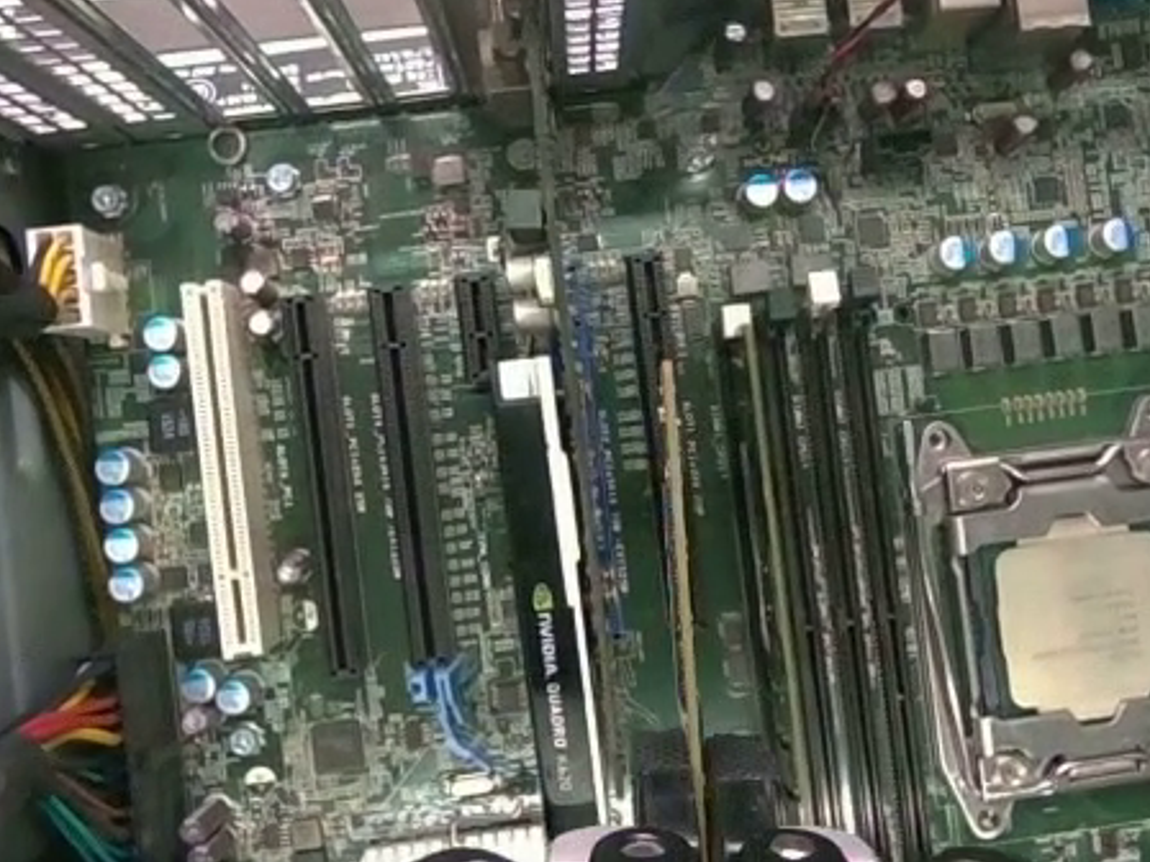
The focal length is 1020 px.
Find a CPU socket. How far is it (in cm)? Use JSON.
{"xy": [1092, 619], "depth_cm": 24.6}
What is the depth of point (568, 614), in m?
0.177
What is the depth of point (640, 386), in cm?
24.6
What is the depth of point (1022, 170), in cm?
25.6
